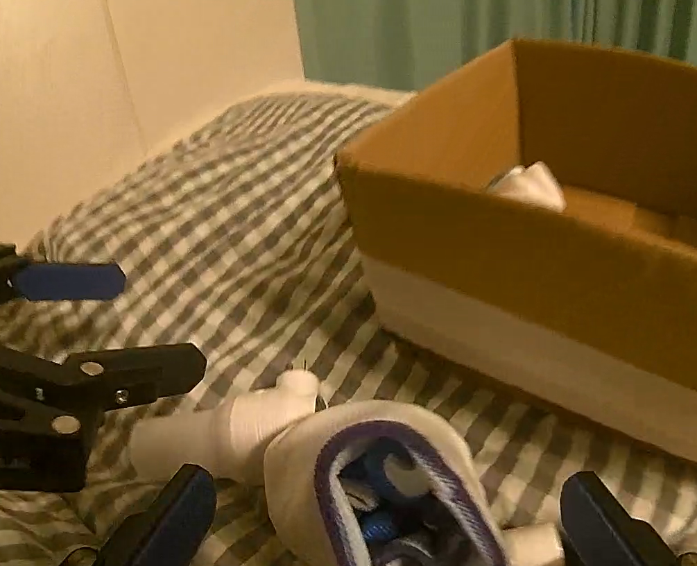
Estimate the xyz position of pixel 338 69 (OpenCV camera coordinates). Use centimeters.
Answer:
(-3.2, -48.7, 88.6)

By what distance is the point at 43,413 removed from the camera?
8.5 centimetres

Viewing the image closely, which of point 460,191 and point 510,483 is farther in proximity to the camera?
point 510,483

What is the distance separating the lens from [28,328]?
25.2cm

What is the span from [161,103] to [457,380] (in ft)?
2.028

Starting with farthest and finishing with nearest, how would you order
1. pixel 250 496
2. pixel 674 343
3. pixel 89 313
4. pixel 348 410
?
1. pixel 89 313
2. pixel 250 496
3. pixel 348 410
4. pixel 674 343

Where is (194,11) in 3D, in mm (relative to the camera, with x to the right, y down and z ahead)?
(-249, -436, 547)

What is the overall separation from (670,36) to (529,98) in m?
1.969

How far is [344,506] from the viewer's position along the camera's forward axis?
0.243 feet

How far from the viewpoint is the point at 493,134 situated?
0.791 ft

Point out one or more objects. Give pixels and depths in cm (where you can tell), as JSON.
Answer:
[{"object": "fitting", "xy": [245, 424], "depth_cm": 16.6}, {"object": "box", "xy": [634, 313], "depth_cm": 9.8}, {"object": "sock", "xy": [391, 521]}]

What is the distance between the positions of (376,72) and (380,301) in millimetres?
981

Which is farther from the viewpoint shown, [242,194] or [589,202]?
[242,194]

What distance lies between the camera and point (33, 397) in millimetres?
90

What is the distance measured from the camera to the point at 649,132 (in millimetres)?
208

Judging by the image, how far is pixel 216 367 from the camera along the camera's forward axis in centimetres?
22.4

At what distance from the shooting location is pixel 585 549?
75 millimetres

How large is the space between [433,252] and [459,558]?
94 millimetres
